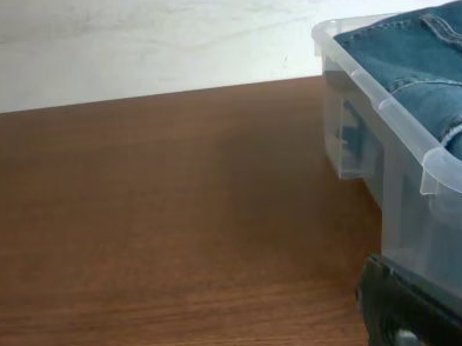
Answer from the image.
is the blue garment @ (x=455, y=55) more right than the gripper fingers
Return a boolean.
True
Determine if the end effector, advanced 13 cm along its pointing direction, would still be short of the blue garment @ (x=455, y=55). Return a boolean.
True
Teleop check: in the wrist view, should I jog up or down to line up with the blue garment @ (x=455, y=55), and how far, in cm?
0.5 cm up.
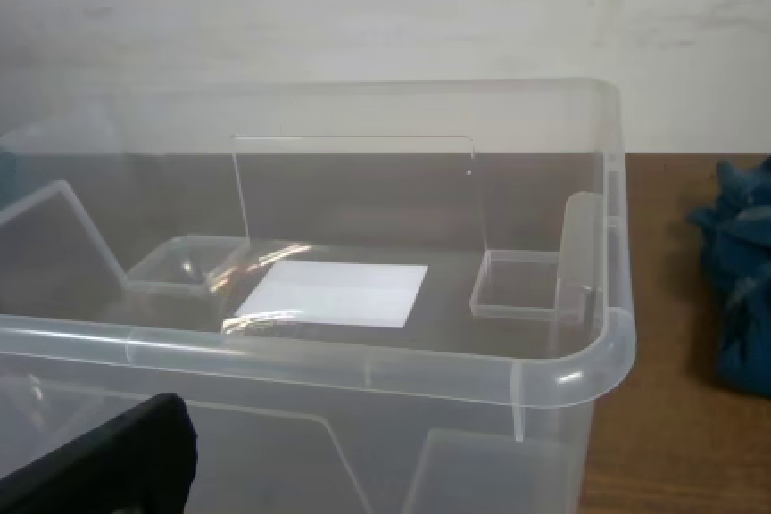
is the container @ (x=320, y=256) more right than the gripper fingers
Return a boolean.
False
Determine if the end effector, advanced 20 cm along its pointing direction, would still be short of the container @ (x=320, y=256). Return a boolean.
True
